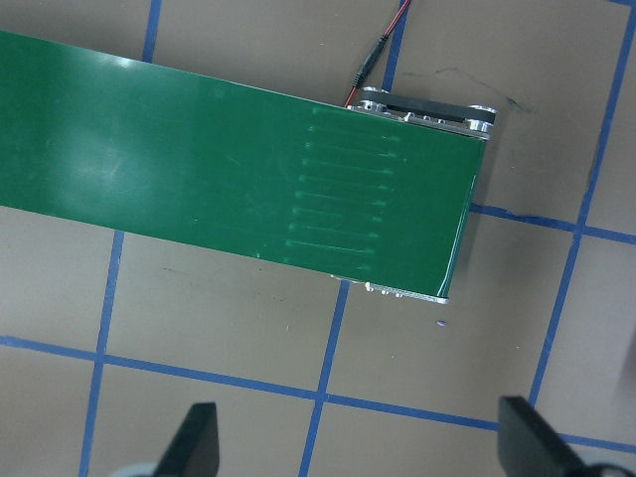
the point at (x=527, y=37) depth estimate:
18.5 in.
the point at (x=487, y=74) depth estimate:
18.6 in.
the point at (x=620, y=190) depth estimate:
19.5 in.
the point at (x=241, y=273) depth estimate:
19.3 in.
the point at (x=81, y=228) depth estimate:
18.8 in.
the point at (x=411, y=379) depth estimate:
20.2 in.
